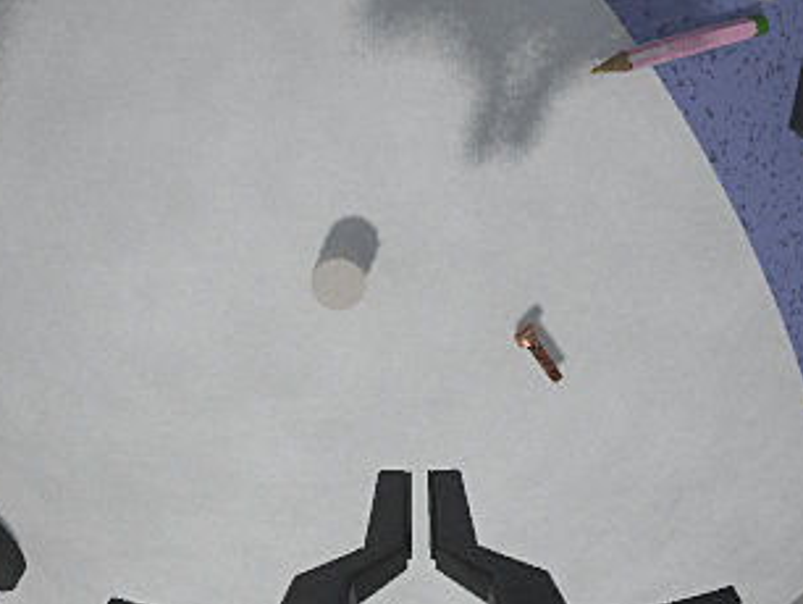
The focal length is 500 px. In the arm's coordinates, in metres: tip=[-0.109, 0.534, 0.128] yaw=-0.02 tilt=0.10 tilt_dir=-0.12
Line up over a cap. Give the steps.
Cap: at (339, 279)
Going straight down, the gripper lands at: (396, 342)
Gap right in the picture ~ -0.022 m
Gap up in the picture ~ 0.036 m
Picture right, in the arm's axes = (cos(yaw), sin(yaw)) = (cos(-0.02), sin(-0.02)) = (1.000, -0.020)
Picture up, in the arm's axes = (-sin(yaw), cos(yaw)) = (0.020, 1.000)
Move = gap right * picture right + gap up * picture up = -0.022 * (1.000, -0.020) + 0.036 * (0.020, 1.000) = (-0.021, 0.036) m
Goal = tip + move = (-0.109, 0.534) + (-0.021, 0.036) = (-0.130, 0.570) m
Distance to move = sqrt((-0.021)**2 + 0.036**2) = 0.042 m
Already lined up (within 0.02 m)? 0.042 >= 0.02, so no
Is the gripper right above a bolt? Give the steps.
Bolt: at (536, 350)
Going straight down, the gripper lands at: (396, 342)
Gap right in the picture ~ 0.062 m
Gap up in the picture ~ -0.005 m
Picture right, in the arm's axes = (cos(yaw), sin(yaw)) = (cos(-0.02), sin(-0.02)) = (1.000, -0.020)
Picture up, in the arm's axes = (-sin(yaw), cos(yaw)) = (0.020, 1.000)
Move = gap right * picture right + gap up * picture up = 0.062 * (1.000, -0.020) + (-0.005) * (0.020, 1.000) = (0.062, -0.006) m
Goal = tip + move = (-0.109, 0.534) + (0.062, -0.006) = (-0.047, 0.528) m
Distance to move = sqrt(0.062**2 + (-0.006)**2) = 0.062 m
Lined up (within 0.02 m)? 0.062 >= 0.02, so no
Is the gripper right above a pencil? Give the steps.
Pencil: at (683, 45)
Going straight down, the gripper lands at: (396, 342)
Gap right in the picture ~ 0.123 m
Gap up in the picture ~ 0.132 m
Picture right, in the arm's axes = (cos(yaw), sin(yaw)) = (cos(-0.02), sin(-0.02)) = (1.000, -0.020)
Picture up, in the arm's axes = (-sin(yaw), cos(yaw)) = (0.020, 1.000)
Move = gap right * picture right + gap up * picture up = 0.123 * (1.000, -0.020) + 0.132 * (0.020, 1.000) = (0.126, 0.130) m
Goal = tip + move = (-0.109, 0.534) + (0.126, 0.130) = (0.017, 0.664) m
Distance to move = sqrt(0.126**2 + 0.130**2) = 0.181 m
Lined up (within 0.02 m)? 0.181 >= 0.02, so no
